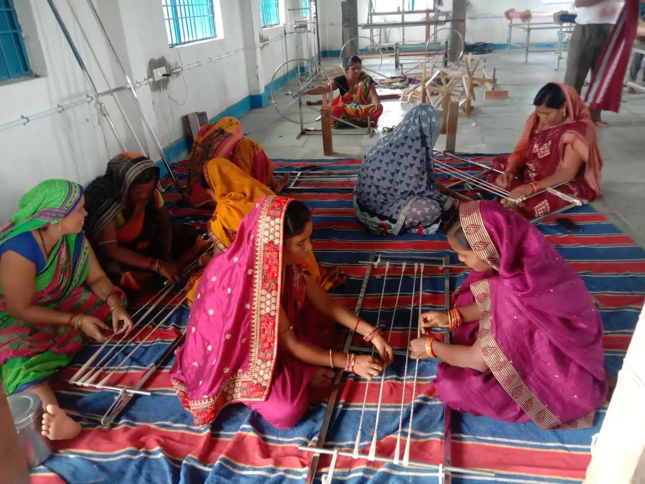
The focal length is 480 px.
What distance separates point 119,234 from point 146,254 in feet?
0.75

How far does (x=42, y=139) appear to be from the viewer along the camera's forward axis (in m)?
2.98

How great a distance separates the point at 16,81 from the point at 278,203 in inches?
90.9

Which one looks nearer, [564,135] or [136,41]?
[564,135]

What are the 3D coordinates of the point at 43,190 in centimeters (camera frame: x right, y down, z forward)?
(-111, -21, 191)

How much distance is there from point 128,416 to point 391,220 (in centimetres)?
183

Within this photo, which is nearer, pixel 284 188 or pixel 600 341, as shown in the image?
pixel 600 341

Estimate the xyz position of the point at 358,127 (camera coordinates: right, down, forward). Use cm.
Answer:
(41, -134, 559)

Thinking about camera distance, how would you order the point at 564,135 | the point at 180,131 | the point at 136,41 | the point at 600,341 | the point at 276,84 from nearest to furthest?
the point at 600,341, the point at 564,135, the point at 136,41, the point at 180,131, the point at 276,84

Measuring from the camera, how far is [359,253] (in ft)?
9.32

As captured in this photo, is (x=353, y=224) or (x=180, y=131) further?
(x=180, y=131)

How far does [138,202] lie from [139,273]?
0.39m

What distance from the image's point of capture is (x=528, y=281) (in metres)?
1.37

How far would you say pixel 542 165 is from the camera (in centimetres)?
331

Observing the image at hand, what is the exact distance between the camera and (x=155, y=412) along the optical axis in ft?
5.90

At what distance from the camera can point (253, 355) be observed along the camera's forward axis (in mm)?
1652

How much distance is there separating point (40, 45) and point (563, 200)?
3.50 metres

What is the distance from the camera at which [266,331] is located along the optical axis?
1611 millimetres

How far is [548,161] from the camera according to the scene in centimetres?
328

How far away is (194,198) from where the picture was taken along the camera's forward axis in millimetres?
3586

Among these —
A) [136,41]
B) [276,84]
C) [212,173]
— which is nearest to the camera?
[212,173]

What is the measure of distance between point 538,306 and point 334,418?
2.60 ft

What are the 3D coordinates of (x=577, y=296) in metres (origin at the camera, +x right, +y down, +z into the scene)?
(0.75, 0.16, 1.41)
